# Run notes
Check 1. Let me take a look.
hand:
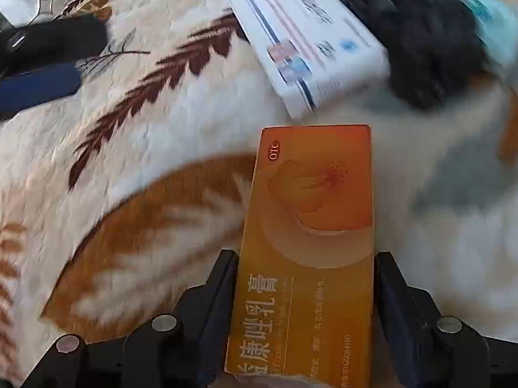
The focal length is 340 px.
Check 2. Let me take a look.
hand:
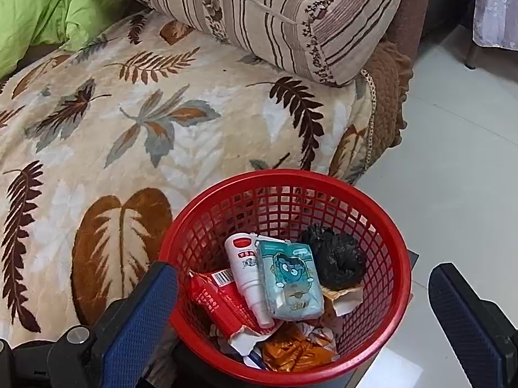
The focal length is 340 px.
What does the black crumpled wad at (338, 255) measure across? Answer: 1.9 in
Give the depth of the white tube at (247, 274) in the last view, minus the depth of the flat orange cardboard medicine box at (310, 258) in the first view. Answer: 7.6 in
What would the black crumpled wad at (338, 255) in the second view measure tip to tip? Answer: 3.0 in
